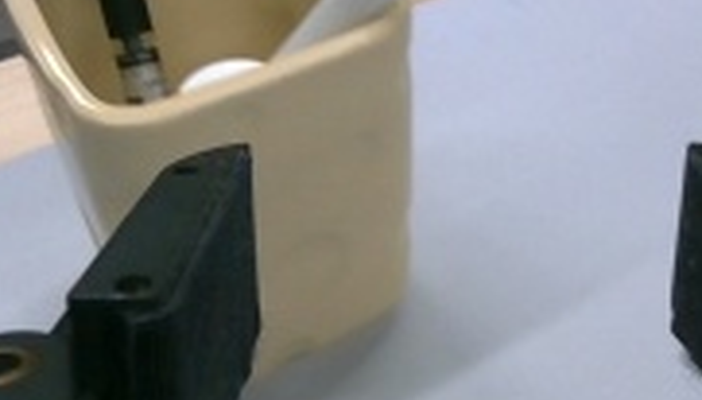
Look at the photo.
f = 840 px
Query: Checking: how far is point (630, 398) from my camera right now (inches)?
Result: 9.8 in.
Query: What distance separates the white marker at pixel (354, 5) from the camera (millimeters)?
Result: 188 mm.
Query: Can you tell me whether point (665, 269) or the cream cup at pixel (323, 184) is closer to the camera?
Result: The cream cup at pixel (323, 184).
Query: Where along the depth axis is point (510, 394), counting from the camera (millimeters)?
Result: 251 mm.
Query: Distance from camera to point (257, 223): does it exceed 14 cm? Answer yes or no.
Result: Yes.
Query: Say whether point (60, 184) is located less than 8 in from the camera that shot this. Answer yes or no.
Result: No.
